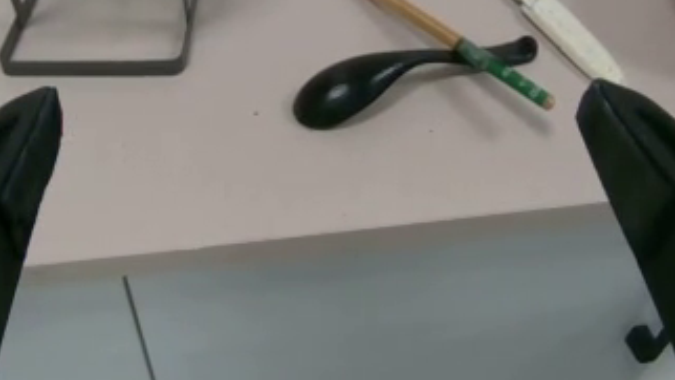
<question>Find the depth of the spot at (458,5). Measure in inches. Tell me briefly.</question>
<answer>19.1 inches.</answer>
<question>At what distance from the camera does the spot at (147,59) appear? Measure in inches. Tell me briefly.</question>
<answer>16.7 inches, roughly.</answer>
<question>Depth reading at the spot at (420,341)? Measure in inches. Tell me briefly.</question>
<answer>Its depth is about 18.6 inches.</answer>
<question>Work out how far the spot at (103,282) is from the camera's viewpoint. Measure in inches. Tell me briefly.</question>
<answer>13.9 inches or so.</answer>
